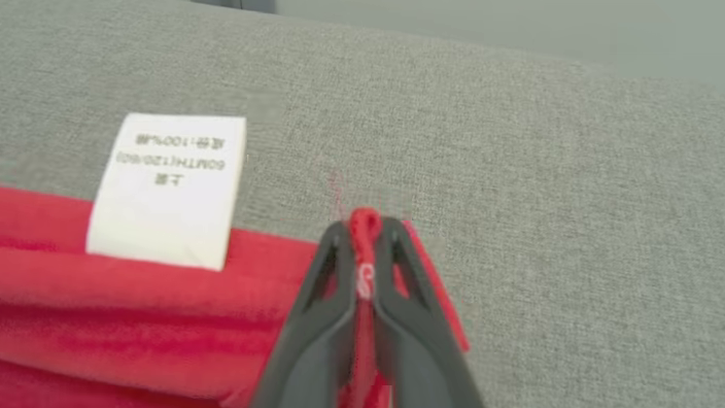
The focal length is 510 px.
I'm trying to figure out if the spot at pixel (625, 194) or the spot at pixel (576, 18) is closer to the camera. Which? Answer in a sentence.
Pretty sure it's the spot at pixel (625, 194).

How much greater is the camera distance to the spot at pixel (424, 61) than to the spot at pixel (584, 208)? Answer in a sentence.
It's 7.1 centimetres deeper.

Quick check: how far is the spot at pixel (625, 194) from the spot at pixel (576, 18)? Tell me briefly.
Approximately 38.3 centimetres.

